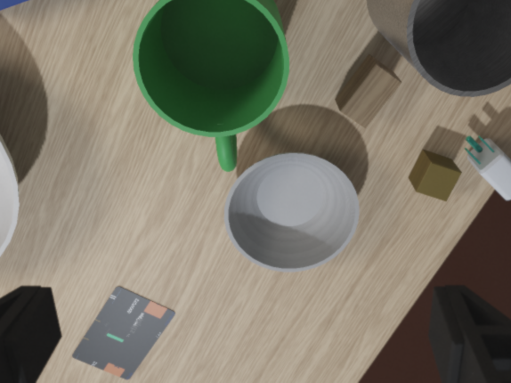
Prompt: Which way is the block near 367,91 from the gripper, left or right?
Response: right

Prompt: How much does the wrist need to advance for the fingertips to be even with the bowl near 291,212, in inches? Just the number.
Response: 11.9

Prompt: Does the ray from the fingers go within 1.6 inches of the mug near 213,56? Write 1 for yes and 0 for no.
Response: 0

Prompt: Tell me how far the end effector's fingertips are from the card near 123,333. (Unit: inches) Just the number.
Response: 16.3

